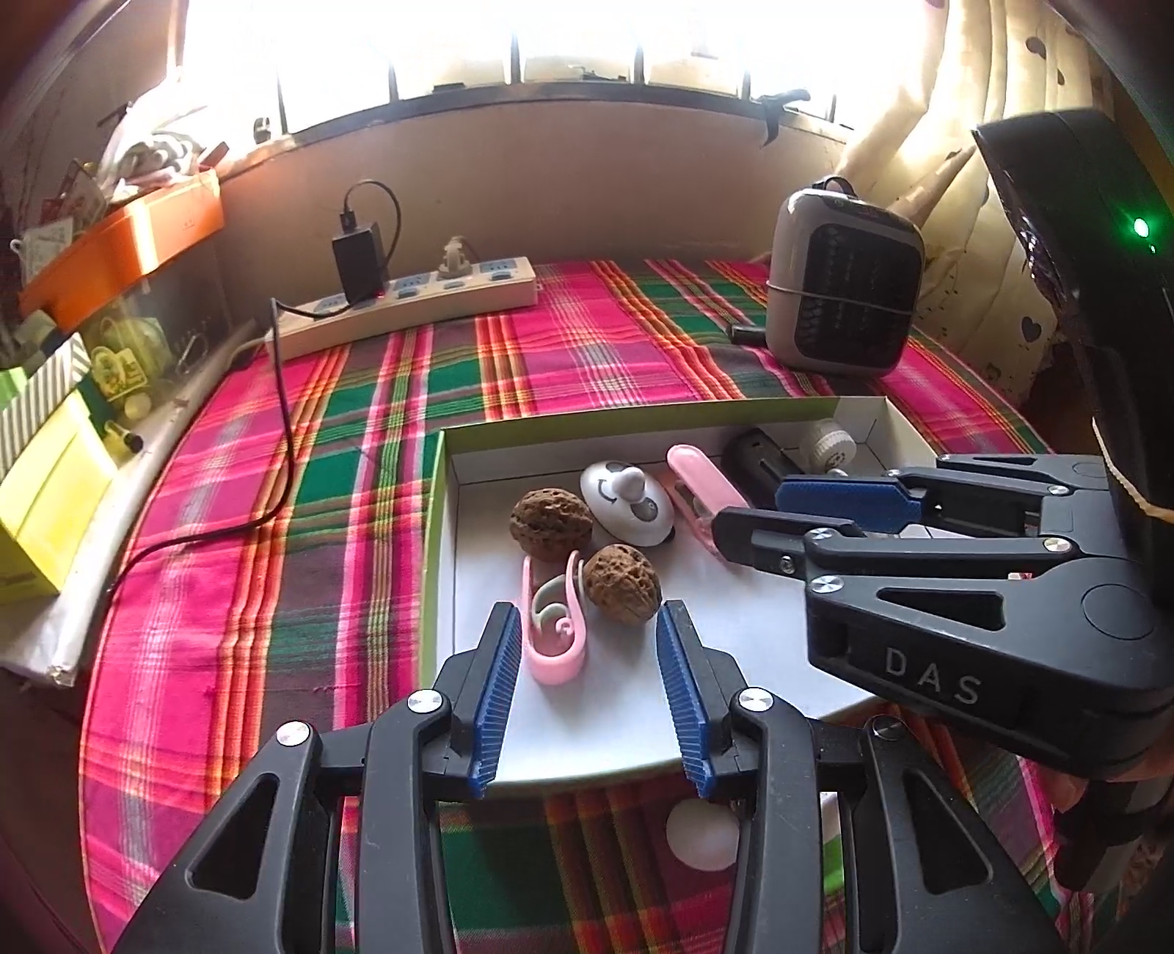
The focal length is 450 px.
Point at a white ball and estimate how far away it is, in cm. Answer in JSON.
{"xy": [698, 829], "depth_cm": 9.7}
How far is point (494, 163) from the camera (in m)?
0.393
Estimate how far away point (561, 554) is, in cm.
17.0
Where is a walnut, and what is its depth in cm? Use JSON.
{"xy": [552, 525], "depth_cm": 16.7}
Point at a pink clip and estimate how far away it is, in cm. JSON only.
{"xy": [556, 657], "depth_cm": 13.7}
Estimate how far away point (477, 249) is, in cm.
45.8
